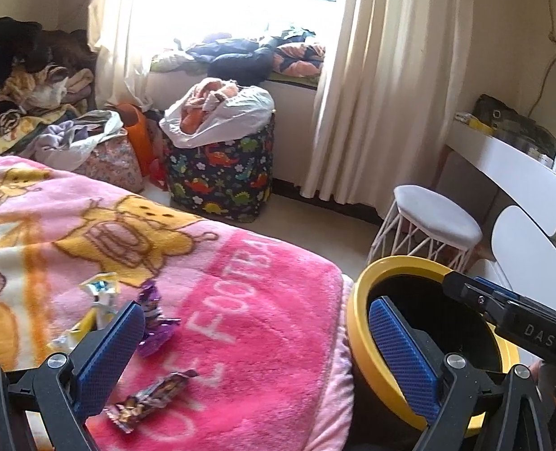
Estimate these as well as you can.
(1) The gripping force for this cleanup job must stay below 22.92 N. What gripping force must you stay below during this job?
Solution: You must stay below 22.92 N of gripping force.
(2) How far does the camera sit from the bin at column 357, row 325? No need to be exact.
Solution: 254 mm.
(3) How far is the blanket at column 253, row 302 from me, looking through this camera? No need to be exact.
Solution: 295 mm.
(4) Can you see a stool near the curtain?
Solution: Yes, there is a stool near the curtain.
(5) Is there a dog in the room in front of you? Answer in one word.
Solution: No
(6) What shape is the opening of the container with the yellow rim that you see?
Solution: Round, like a circle
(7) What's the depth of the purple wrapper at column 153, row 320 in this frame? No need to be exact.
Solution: 229 mm.
